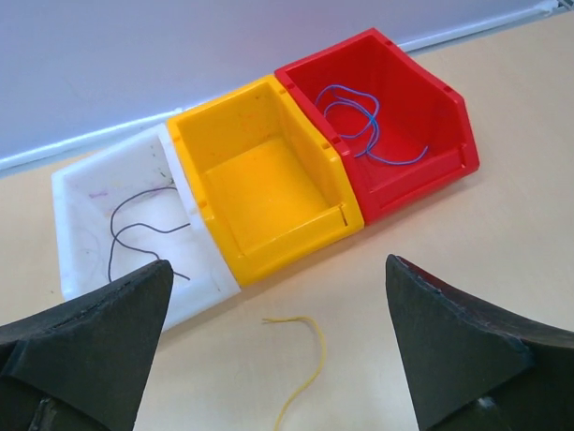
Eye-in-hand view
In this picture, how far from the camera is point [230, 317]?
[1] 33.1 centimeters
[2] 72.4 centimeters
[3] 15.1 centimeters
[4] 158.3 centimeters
[1] 33.1 centimeters
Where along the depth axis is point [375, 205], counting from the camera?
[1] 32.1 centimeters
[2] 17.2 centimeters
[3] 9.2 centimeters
[1] 32.1 centimeters
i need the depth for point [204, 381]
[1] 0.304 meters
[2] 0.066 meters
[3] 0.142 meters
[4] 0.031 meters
[1] 0.304 meters
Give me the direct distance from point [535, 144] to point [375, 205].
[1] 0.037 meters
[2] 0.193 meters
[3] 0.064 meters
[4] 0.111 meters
[2] 0.193 meters
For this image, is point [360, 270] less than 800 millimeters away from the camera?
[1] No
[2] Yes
[2] Yes
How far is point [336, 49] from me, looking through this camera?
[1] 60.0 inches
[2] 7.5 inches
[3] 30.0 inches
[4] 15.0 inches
[4] 15.0 inches
